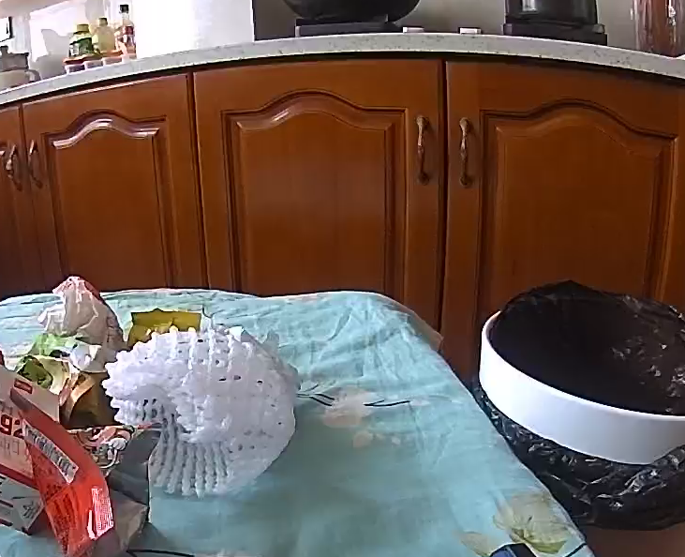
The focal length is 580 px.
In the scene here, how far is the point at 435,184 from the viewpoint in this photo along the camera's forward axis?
958 millimetres

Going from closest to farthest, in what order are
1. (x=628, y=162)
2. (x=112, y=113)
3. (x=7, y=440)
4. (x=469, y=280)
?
1. (x=7, y=440)
2. (x=628, y=162)
3. (x=469, y=280)
4. (x=112, y=113)

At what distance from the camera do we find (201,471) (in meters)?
0.239

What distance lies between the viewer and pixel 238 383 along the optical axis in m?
0.241

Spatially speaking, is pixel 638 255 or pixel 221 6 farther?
pixel 221 6

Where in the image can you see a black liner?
(617,397)

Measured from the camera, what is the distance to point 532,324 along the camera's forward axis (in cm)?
42.9

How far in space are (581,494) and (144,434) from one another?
0.732ft

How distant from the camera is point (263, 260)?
1.086 m

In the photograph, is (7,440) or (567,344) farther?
(567,344)

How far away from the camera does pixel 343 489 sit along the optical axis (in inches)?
10.17

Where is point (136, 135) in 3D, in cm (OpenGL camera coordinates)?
(-39.9, 29.8, -108.5)

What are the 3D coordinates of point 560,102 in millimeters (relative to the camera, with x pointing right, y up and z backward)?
(358, 291, -862)

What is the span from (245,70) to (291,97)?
100 millimetres

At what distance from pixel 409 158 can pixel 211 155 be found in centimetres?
36.8

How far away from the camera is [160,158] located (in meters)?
1.086

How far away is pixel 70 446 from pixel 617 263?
3.003 ft

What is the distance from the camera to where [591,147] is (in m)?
0.868
